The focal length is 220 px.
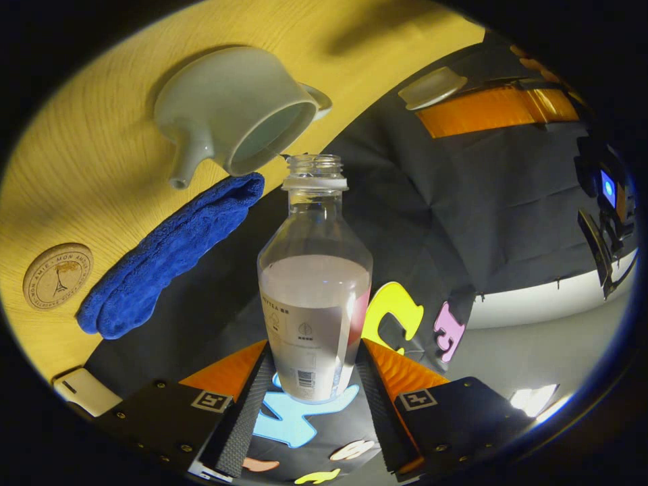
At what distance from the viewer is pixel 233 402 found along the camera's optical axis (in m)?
0.058

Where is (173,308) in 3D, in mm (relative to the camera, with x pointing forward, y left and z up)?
(385, 338, -168)

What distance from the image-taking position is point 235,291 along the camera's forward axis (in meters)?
0.482

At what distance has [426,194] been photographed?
0.637m

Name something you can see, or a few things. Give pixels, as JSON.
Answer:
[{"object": "teapot lid", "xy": [432, 87]}]

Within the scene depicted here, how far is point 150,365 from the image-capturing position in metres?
0.295

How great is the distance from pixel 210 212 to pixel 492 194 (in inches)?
35.16

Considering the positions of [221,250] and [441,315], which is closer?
[221,250]

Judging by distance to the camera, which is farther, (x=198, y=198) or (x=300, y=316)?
(x=198, y=198)

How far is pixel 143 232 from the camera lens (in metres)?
0.189

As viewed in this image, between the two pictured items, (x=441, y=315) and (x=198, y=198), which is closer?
(x=198, y=198)

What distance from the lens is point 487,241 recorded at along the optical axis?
0.681 m

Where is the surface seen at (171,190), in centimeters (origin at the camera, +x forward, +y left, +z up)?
(18.6, 16.3, 6.6)

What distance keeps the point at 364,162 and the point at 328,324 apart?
0.624 metres

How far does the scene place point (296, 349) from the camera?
0.301 feet

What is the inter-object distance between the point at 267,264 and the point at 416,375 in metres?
0.095

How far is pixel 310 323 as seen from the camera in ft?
0.277

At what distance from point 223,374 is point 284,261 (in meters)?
0.073
